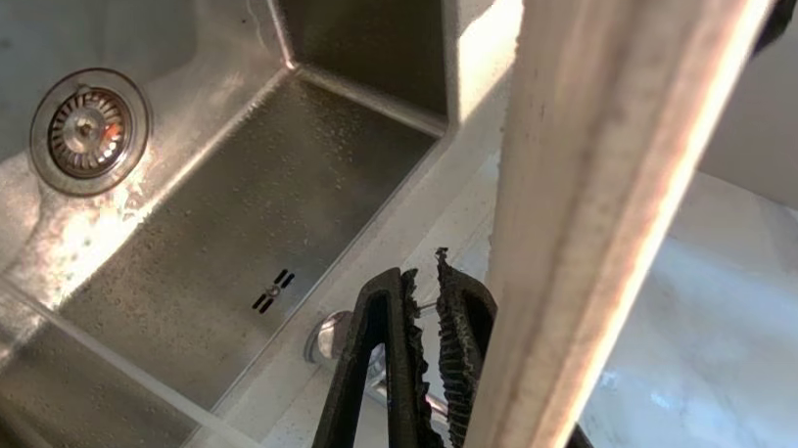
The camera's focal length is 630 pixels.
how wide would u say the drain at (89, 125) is About 10.8 centimetres.
